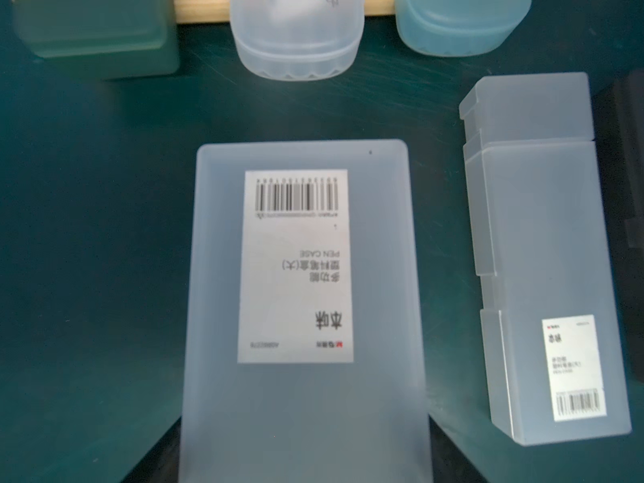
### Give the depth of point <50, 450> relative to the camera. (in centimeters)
Point <50, 450> sits about 15.3 cm away.

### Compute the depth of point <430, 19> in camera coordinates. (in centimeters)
I'd say 16.0 cm.

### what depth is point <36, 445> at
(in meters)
I'd say 0.153 m.

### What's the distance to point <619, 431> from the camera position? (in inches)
Looks like 6.5 in.

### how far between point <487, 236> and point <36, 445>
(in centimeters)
Somewhere around 30.7 cm.

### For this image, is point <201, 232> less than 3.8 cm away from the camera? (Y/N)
N.

